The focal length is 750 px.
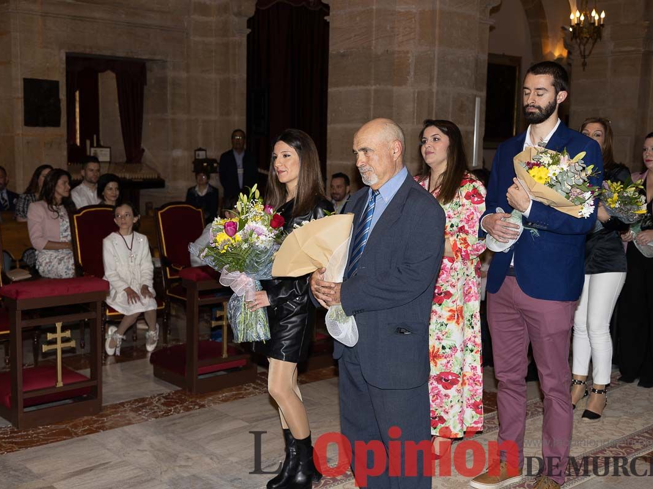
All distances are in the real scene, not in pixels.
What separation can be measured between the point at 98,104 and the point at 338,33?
647 centimetres

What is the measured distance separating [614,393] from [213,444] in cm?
285

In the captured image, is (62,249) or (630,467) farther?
(62,249)

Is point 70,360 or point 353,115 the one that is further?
point 353,115

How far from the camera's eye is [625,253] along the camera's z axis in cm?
526

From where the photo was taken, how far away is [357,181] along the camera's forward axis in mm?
7283

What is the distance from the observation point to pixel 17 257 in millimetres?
7438

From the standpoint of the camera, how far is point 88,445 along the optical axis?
4108 mm

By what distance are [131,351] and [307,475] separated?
9.47ft

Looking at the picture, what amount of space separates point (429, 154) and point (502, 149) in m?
0.37

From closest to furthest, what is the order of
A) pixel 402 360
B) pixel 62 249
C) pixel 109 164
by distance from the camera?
pixel 402 360 < pixel 62 249 < pixel 109 164

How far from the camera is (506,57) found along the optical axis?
49.7 feet

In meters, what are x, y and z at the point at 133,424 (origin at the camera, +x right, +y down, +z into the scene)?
(-1.15, 1.07, 4.44)

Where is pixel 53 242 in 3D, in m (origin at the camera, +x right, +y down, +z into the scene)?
(-2.33, -0.01, 6.38)

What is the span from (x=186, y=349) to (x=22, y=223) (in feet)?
10.3

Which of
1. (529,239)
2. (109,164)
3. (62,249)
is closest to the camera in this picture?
(529,239)

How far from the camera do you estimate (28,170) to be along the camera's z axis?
10.2 meters

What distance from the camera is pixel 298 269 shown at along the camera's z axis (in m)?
2.83

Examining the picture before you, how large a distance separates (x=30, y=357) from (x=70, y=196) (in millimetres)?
1997

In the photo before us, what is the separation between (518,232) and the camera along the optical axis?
3286mm

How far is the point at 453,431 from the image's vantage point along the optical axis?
3785 millimetres

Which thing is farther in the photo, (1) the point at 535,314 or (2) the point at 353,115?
(2) the point at 353,115

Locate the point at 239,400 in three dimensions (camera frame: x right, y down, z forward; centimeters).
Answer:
(-57, 103, 493)
